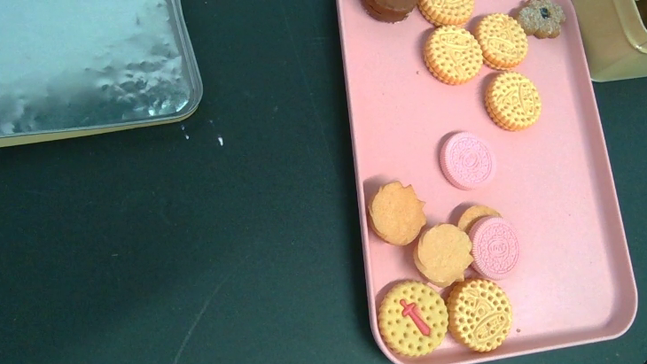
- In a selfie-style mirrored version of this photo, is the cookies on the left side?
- Yes.
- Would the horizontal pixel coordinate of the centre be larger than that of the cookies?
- No.
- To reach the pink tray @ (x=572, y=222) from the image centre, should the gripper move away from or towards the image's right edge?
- Towards.
